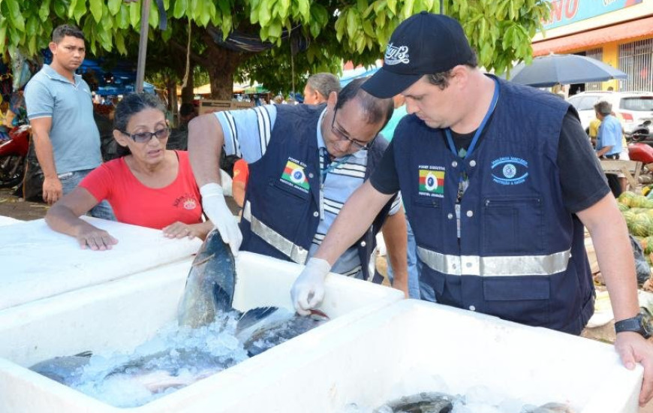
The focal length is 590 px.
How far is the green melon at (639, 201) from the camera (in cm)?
627.3
